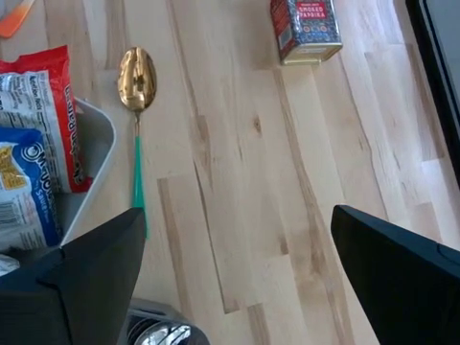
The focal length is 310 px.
Quick sanity check: is the spoon closer than 140 millimeters to the end effector tips? Return a boolean. Answer: False
on the wrist cam picture how far up or down is the small red tin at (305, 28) from where the fingers aim Answer: 82 millimeters up
Estimate the left/right move needed to align the gripper with the small red tin. Answer: 89 millimeters right
